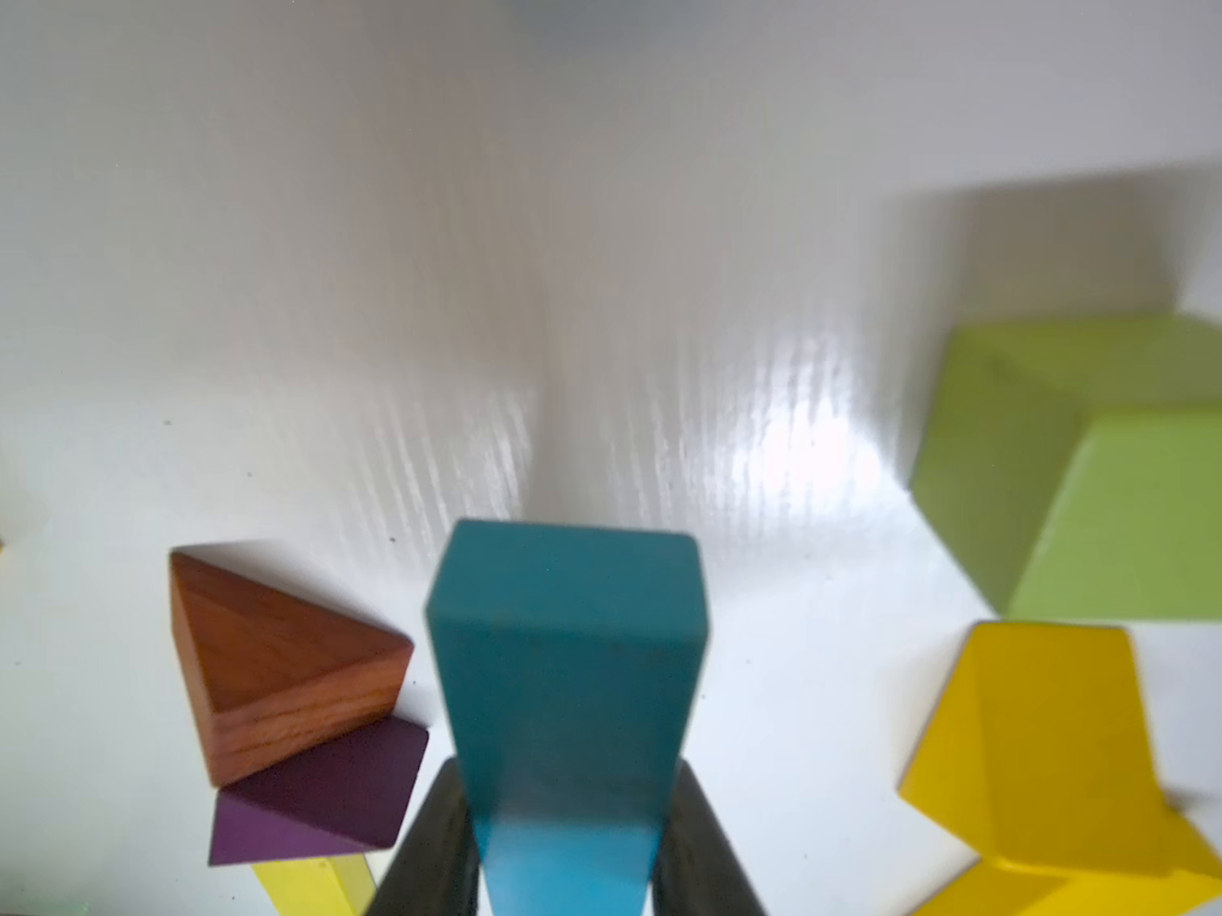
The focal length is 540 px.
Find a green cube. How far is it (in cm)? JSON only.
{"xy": [1128, 477], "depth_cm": 6.0}
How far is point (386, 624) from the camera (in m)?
0.129
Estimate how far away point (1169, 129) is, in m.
0.066
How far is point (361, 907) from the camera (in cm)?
18.6
